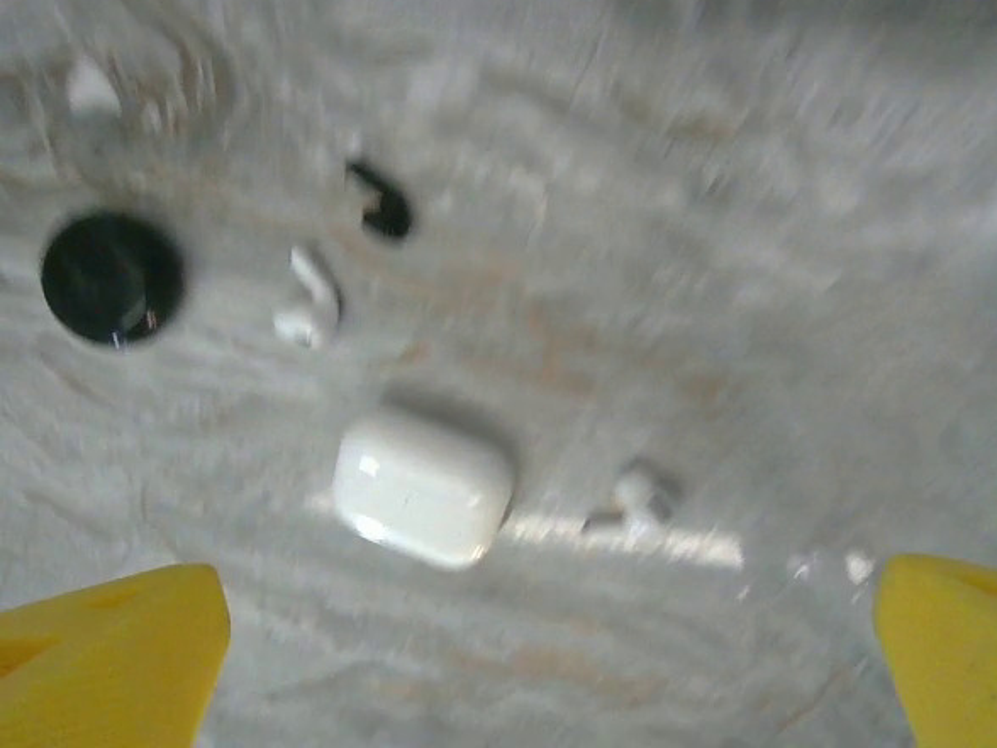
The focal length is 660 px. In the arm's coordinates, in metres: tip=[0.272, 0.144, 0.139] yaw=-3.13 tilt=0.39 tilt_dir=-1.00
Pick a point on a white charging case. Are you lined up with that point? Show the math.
White charging case: pixel (424, 489)
Spot straight below the gripper: (633, 401)
Error right in the image ≈ -0.066 m
Error up in the image ≈ -0.029 m
Image right, in the arm's axes = (cos(yaw), sin(yaw)) = (cos(-3.13), sin(-3.13)) = (-1.000, -0.012)
Image up, in the arm's axes = (-sin(yaw), cos(yaw)) = (0.012, -1.000)
Move = error right × image right + error up × image up = -0.066 × (-1.000, -0.012) + (-0.029) × (0.012, -1.000) = (0.066, 0.030) m
Target = tip + move = (0.272, 0.144) + (0.066, 0.030) = (0.338, 0.174) m
Length of the move = √(0.066² + 0.030²) = 0.072 m
Lined up (within 0.02 m)? 0.072 ≥ 0.02, so no
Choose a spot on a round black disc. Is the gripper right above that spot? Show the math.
Round black disc: pixel (111, 268)
Spot straight below the gripper: (633, 401)
Error right in the image ≈ -0.176 m
Error up in the image ≈ 0.045 m
Image right, in the arm's axes = (cos(yaw), sin(yaw)) = (cos(-3.13), sin(-3.13)) = (-1.000, -0.012)
Image up, in the arm's axes = (-sin(yaw), cos(yaw)) = (0.012, -1.000)
Move = error right × image right + error up × image up = -0.176 × (-1.000, -0.012) + 0.045 × (0.012, -1.000) = (0.177, -0.043) m
Target = tip + move = (0.272, 0.144) + (0.177, -0.043) = (0.449, 0.101) m
Length of the move = √(0.177² + (-0.043)²) = 0.182 m
Lined up (within 0.02 m)? 0.182 ≥ 0.02, so no
